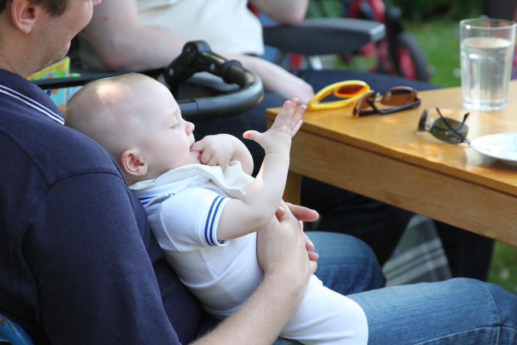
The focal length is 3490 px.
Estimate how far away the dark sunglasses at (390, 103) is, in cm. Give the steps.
Edge pixels: (352, 111), (421, 101)
Actual span ≈ 7.8 cm
Span in pixels = √((421 − 352)² + (111 − 101)²) = 70 px
Distance from the camera = focal length × actual span ÷ span in pixels = 3490 × 7.8 ÷ 70 = 388.9 cm
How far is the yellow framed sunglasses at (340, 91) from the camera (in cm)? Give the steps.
Edge pixels: (306, 104), (370, 89)
Actual span ≈ 7.4 cm
Span in pixels = √((370 − 306)² + (104 − 89)²) = 66 px
Distance from the camera = focal length × actual span ÷ span in pixels = 3490 × 7.4 ÷ 66 = 391.3 cm
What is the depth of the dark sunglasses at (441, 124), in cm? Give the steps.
Edge pixels: (418, 121), (468, 129)
Actual span ≈ 5.4 cm
Span in pixels = √((468 − 418)² + (129 − 121)²) = 51 px
Distance from the camera = focal length × actual span ÷ span in pixels = 3490 × 5.4 ÷ 51 = 369.5 cm
